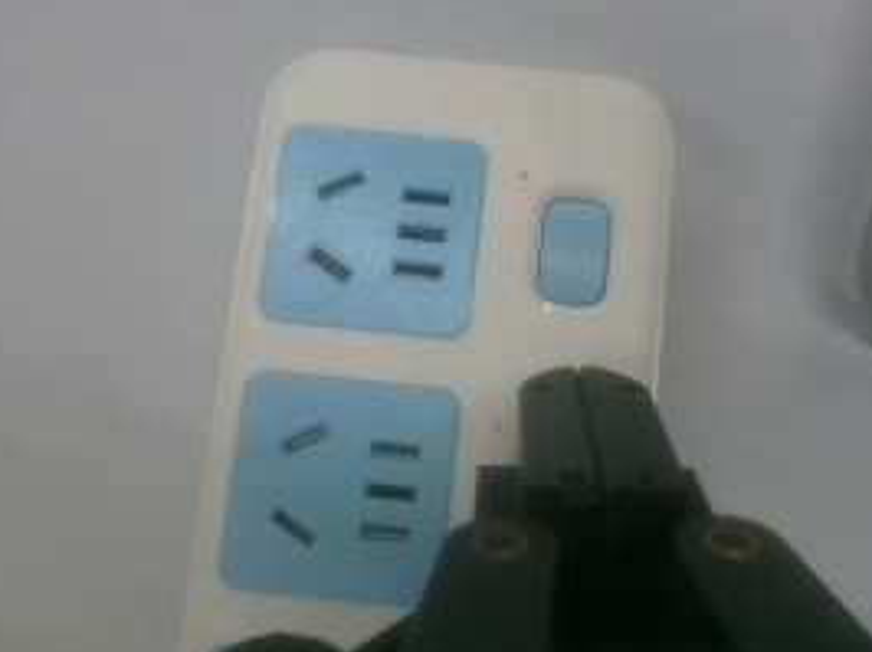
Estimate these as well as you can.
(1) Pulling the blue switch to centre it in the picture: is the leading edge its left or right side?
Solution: Left
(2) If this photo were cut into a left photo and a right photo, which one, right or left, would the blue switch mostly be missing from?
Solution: Left
